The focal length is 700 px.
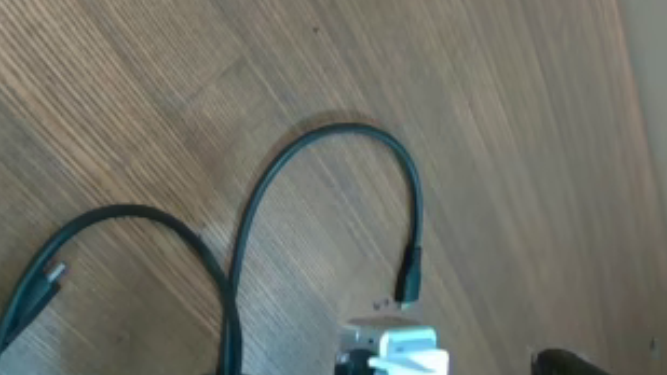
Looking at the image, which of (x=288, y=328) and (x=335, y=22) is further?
(x=288, y=328)

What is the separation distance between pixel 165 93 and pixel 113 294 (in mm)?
100

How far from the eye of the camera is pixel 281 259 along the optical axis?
0.399 m

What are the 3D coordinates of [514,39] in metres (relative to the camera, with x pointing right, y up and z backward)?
(0.117, 0.099, -0.485)

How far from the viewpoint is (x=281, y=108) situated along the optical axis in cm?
36.6

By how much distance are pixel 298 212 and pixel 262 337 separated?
7.5cm

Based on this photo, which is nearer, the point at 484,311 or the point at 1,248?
the point at 1,248

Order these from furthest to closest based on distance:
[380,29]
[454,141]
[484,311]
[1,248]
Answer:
[484,311], [454,141], [380,29], [1,248]

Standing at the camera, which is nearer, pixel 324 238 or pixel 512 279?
pixel 324 238

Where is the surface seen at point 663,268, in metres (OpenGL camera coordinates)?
(0.315, -0.076, -0.759)

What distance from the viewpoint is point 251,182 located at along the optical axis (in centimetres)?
36.7

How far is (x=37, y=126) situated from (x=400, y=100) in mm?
221

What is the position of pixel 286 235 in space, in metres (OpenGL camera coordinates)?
(-0.028, -0.027, -0.396)

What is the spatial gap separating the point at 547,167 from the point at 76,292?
373 millimetres

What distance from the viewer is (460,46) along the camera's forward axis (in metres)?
0.449

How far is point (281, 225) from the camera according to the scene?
0.391 meters

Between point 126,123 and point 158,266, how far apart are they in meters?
0.077

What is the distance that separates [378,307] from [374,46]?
6.80 inches

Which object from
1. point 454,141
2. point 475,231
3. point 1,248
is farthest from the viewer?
point 475,231

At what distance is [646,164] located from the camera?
26.20 inches

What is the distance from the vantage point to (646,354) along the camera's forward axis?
0.795 meters

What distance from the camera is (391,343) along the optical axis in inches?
11.91

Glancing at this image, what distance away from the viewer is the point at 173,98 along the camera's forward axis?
1.047ft
